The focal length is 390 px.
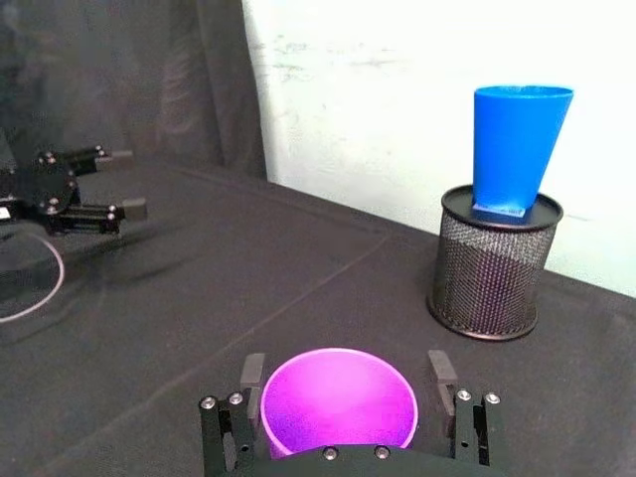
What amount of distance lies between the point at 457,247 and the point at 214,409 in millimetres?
211

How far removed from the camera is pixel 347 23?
2.467 ft

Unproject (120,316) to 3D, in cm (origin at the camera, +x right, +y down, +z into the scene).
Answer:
(-17.5, 6.9, 34.7)

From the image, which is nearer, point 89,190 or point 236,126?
point 89,190

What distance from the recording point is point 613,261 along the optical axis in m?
0.57

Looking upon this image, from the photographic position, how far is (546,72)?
1.782 ft

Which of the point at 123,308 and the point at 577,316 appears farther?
the point at 123,308

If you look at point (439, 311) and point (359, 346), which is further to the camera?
point (439, 311)

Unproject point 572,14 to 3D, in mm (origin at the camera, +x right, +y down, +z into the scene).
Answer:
(329, -290, 500)

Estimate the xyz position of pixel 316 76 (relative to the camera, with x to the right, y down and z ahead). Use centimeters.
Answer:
(-0.2, -36.0, 86.0)

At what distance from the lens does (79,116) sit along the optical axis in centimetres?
72.2

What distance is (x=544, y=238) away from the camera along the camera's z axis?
10.36 inches

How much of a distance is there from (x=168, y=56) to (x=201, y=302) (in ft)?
2.02

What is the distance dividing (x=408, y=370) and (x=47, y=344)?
290mm

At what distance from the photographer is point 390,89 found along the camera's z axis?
0.74 m

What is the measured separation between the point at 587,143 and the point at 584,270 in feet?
0.65

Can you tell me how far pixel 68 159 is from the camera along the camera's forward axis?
35.8 cm

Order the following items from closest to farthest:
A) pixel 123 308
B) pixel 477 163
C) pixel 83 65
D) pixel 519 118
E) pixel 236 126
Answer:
pixel 519 118 < pixel 477 163 < pixel 123 308 < pixel 83 65 < pixel 236 126

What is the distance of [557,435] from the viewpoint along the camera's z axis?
0.748 ft

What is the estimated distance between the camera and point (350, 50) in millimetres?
771

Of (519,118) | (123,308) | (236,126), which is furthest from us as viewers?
(236,126)

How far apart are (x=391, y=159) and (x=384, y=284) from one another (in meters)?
0.48

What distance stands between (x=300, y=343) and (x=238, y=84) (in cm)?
73.5
